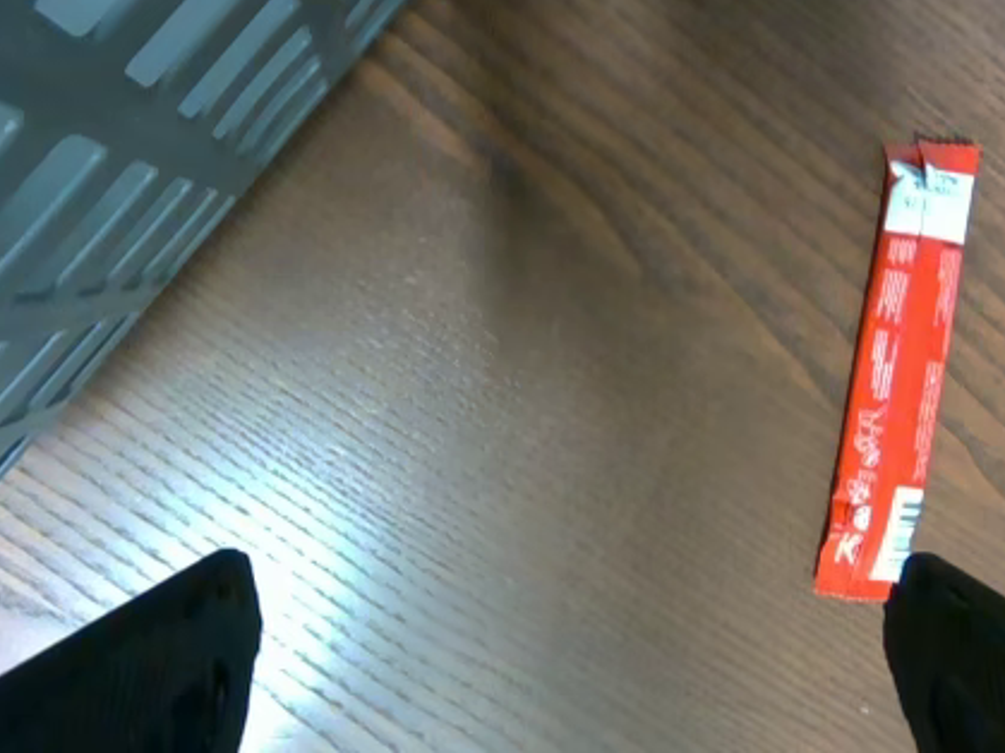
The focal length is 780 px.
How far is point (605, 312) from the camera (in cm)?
25.4
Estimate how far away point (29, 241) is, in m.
0.121
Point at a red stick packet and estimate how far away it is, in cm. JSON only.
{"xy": [931, 166], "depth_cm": 26.3}
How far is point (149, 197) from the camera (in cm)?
15.7
